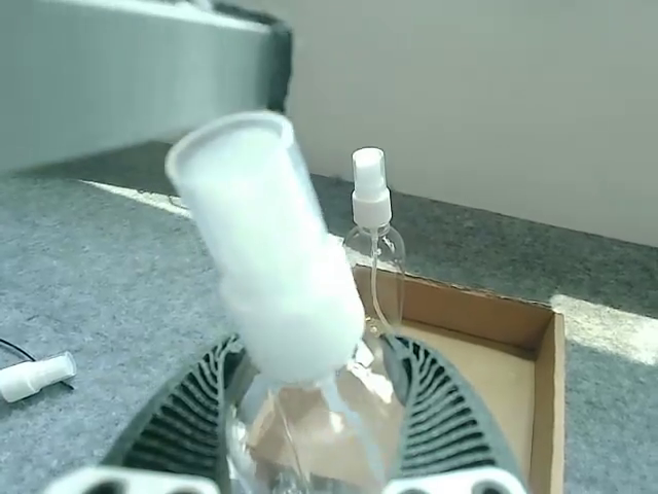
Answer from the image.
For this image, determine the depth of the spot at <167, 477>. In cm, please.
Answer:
roughly 7.2 cm
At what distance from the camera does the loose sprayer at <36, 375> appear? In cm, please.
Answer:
roughly 30.3 cm
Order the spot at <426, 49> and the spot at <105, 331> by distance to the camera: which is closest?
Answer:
the spot at <105, 331>
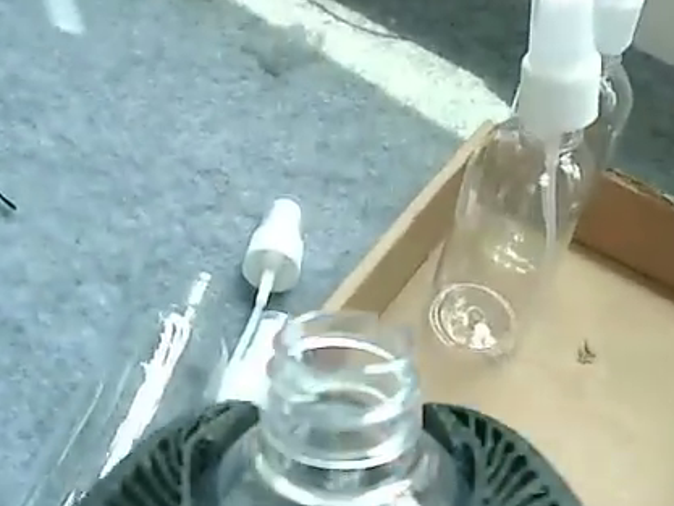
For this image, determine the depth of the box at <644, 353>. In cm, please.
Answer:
roughly 28.9 cm
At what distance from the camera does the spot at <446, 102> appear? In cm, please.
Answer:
roughly 38.9 cm
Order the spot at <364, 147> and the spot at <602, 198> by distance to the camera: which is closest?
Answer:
the spot at <602, 198>
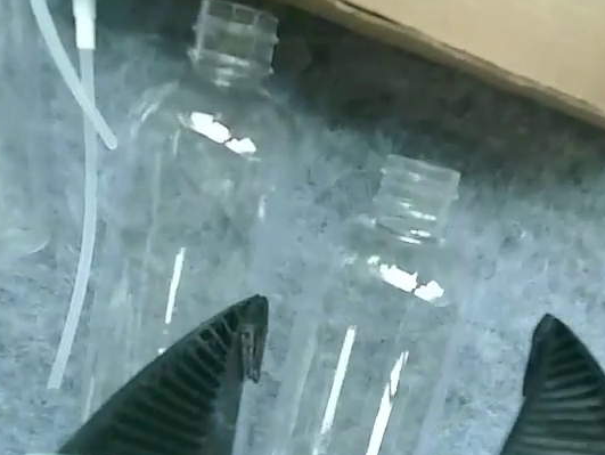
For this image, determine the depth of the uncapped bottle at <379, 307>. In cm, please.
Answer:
roughly 14.9 cm
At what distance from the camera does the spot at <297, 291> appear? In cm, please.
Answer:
roughly 15.0 cm
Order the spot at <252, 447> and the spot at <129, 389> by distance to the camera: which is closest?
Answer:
the spot at <129, 389>
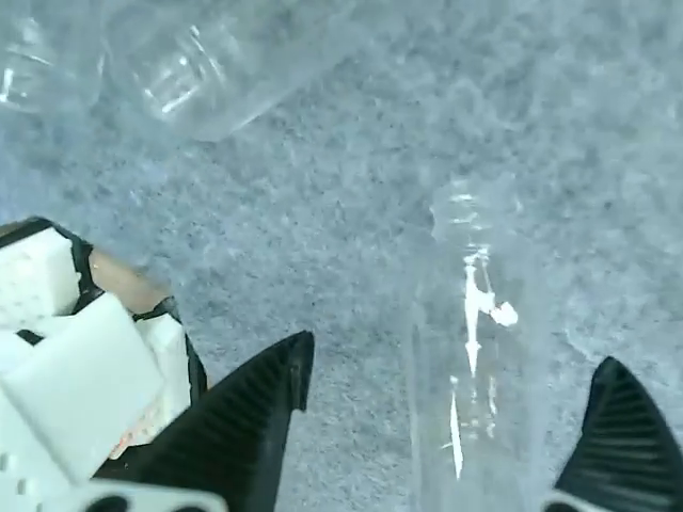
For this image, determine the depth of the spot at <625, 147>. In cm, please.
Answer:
roughly 12.9 cm
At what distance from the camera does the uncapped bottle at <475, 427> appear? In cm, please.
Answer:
roughly 18.3 cm
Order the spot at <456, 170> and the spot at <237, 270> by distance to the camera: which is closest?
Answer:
the spot at <456, 170>
